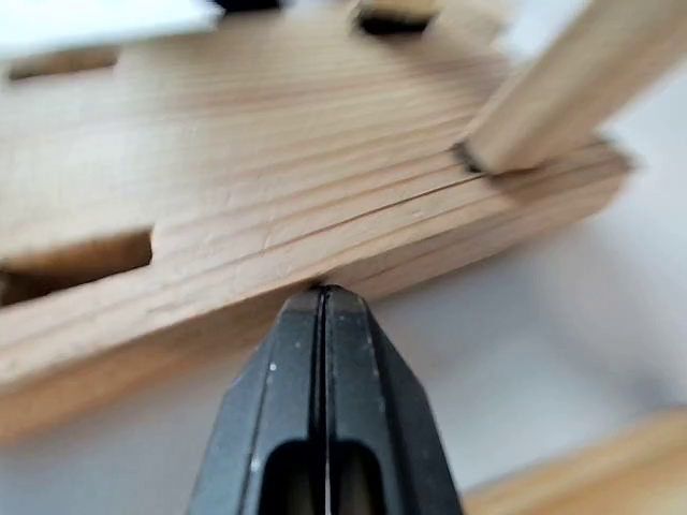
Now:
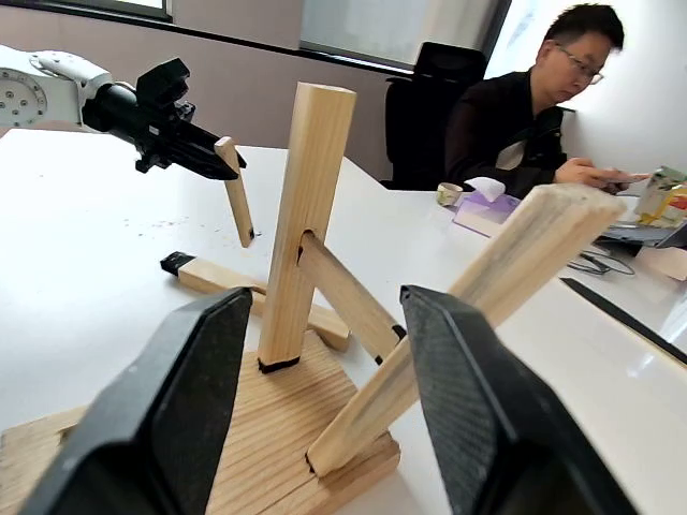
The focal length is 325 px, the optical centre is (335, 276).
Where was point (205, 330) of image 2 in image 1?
on the gripper
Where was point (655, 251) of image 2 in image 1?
out of view
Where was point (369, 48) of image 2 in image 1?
out of view
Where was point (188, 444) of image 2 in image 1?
on the gripper
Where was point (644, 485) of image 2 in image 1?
out of view
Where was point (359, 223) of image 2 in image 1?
out of view
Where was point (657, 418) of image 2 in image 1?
out of view
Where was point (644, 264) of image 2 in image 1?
out of view
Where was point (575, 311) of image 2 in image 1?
out of view
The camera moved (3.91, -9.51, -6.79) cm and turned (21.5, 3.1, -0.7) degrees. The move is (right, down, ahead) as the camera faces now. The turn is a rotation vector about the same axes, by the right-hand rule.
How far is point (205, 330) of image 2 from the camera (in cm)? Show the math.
Match in image 1: it moves with the camera, so can't triangulate
Depth ≈ 7.2 cm
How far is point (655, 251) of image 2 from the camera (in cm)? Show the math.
Match in image 1: out of view, so can't triangulate
Depth ≈ 67.7 cm
